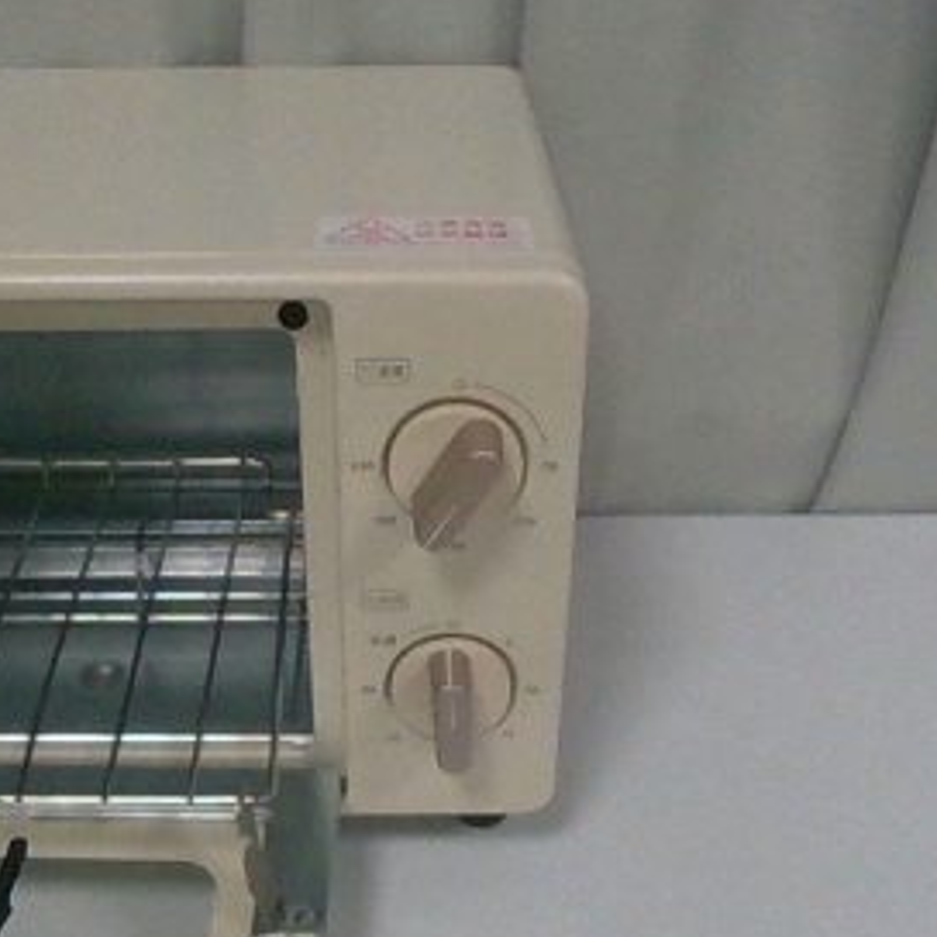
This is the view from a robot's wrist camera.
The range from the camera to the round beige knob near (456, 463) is 13.6 inches.
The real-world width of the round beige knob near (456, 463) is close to 1.3 inches.
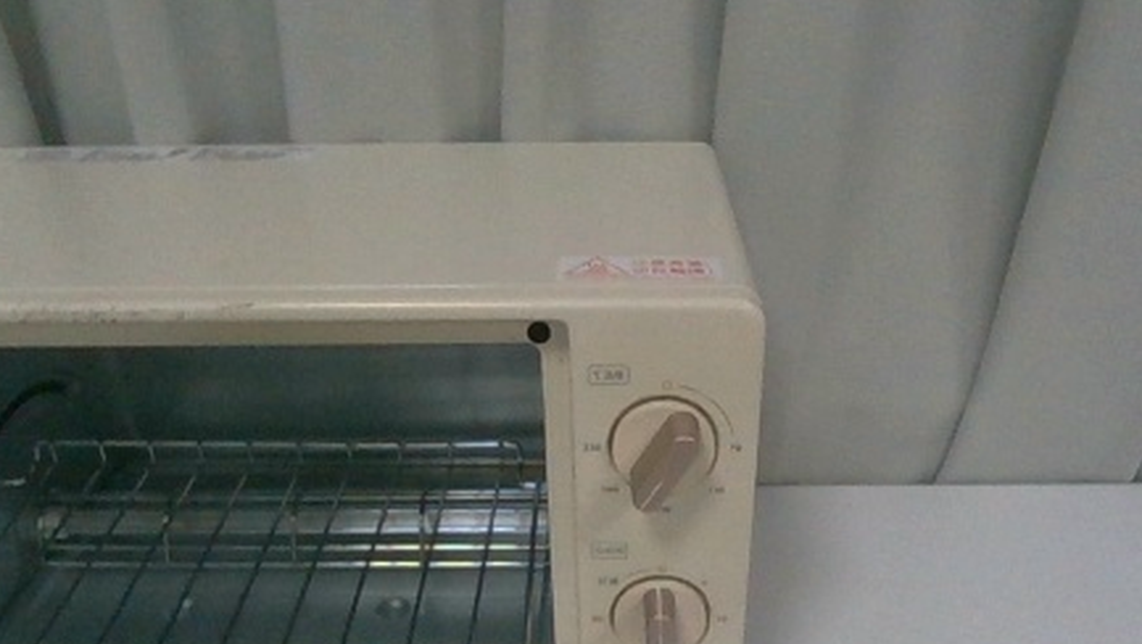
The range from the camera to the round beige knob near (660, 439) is 13.7 inches.
